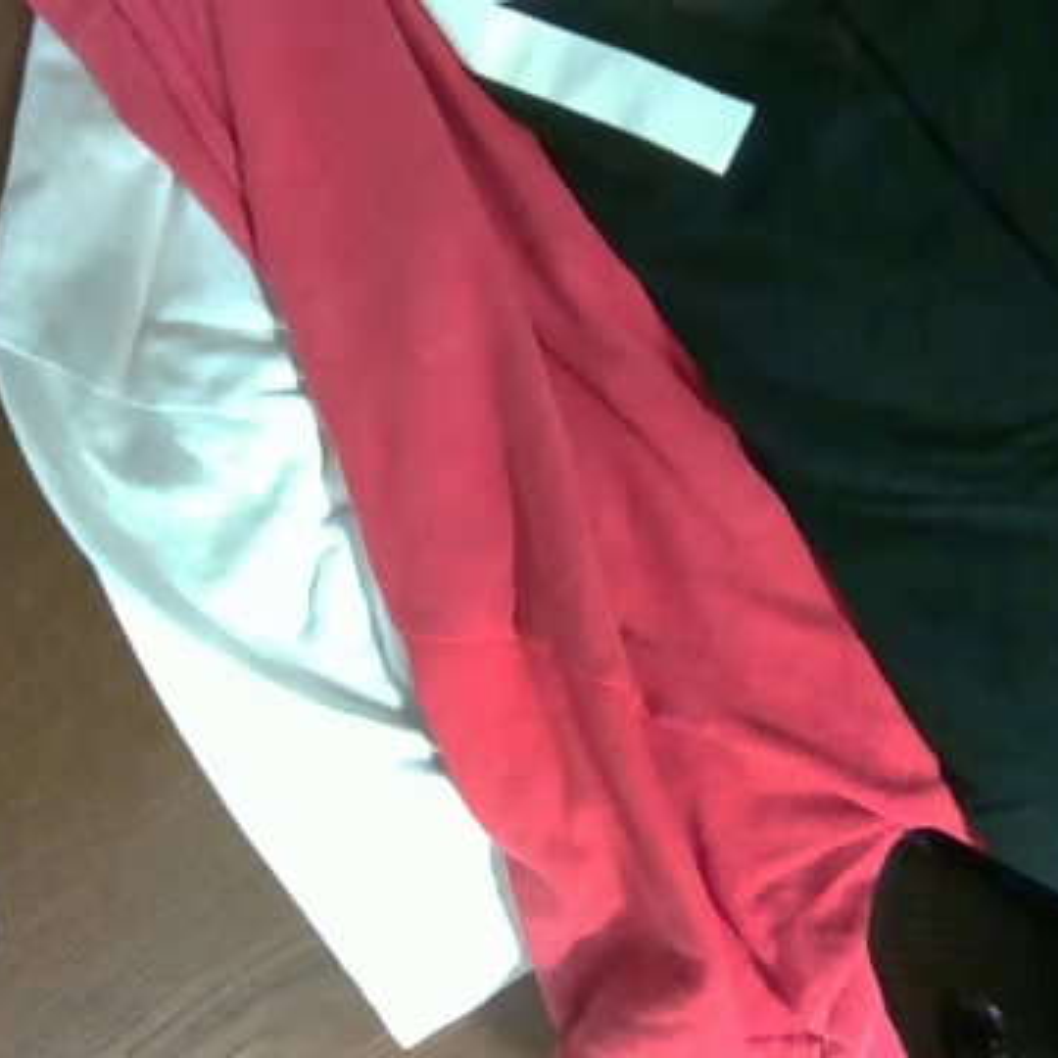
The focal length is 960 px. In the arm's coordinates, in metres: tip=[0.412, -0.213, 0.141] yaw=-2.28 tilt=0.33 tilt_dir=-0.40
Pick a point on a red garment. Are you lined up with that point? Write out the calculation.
Red garment: at (689, 762)
Where the gripper would land: (489, 611)
Gap right in the picture ≈ 0.048 m
Gap up in the picture ≈ -0.037 m
Picture right, in the arm's axes = (cos(yaw), sin(yaw)) = (cos(-2.28), sin(-2.28)) = (-0.651, -0.759)
Picture up, in the arm's axes = (-sin(yaw), cos(yaw)) = (0.759, -0.651)
Move = gap right × picture right + gap up × picture up = 0.048 × (-0.651, -0.759) + (-0.037) × (0.759, -0.651) = (-0.059, -0.012) m
Target = tip + move = (0.412, -0.213) + (-0.059, -0.012) = (0.353, -0.225) m
Length of the move = √((-0.059)² + (-0.012)²) = 0.060 m
Lined up (within 0.02 m)? 0.060 ≥ 0.02, so no
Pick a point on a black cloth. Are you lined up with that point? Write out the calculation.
Black cloth: at (1009, 283)
Where the gripper would land: (489, 611)
Gap right in the picture ≈ 0.108 m
Gap up in the picture ≈ 0.073 m
Picture right, in the arm's axes = (cos(yaw), sin(yaw)) = (cos(-2.28), sin(-2.28)) = (-0.651, -0.759)
Picture up, in the arm's axes = (-sin(yaw), cos(yaw)) = (0.759, -0.651)
Move = gap right × picture right + gap up × picture up = 0.108 × (-0.651, -0.759) + 0.073 × (0.759, -0.651) = (-0.015, -0.129) m
Target = tip + move = (0.412, -0.213) + (-0.015, -0.129) = (0.397, -0.342) m
Length of the move = √((-0.015)² + (-0.129)²) = 0.130 m
Lined up (within 0.02 m)? 0.130 ≥ 0.02, so no
